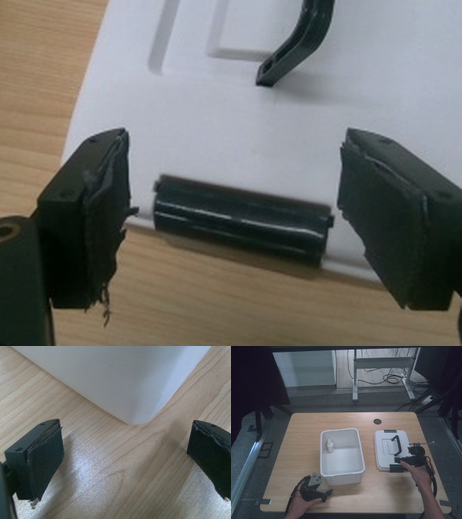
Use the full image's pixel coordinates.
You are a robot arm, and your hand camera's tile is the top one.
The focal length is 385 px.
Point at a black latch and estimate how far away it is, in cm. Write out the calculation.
Pixel: (244, 219)
Edges: (153, 204), (327, 236)
Size in the image = sqrt((327 - 153)**2 + (236 - 204)**2) = 177 px
Actual size ~ 6.8 cm
Distance from the camera = focal length * actual size / size in the image = 385 * 6.8 / 177 = 14.8 cm
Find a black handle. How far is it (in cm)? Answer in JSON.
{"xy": [309, 13], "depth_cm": 12.3}
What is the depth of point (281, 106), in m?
0.15
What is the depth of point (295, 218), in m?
0.14
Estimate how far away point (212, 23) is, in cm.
18.0
